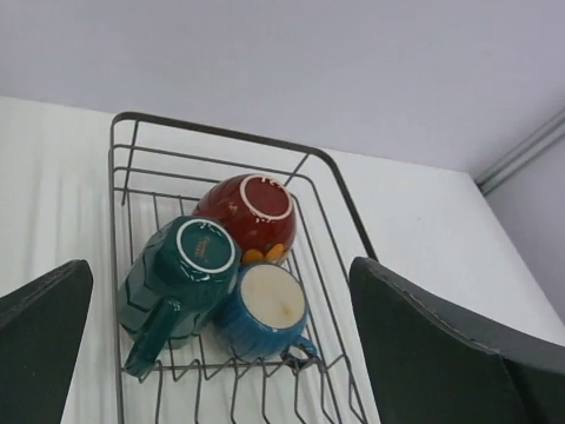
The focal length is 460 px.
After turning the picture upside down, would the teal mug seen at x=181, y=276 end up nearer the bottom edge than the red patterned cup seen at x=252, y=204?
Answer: no
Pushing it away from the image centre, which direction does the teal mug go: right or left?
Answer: left
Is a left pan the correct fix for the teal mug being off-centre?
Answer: yes
